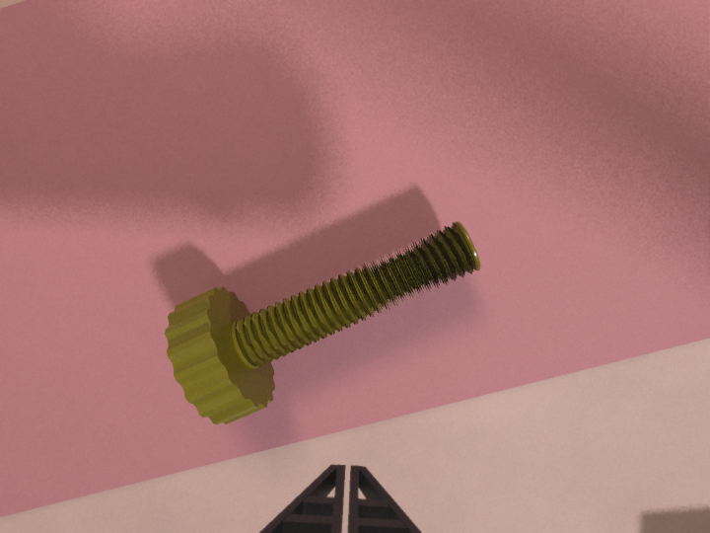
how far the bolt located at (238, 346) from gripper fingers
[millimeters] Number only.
75
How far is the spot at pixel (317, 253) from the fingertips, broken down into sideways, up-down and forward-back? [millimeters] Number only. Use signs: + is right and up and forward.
[-16, 32, 96]
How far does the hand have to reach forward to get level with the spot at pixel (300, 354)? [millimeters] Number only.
96
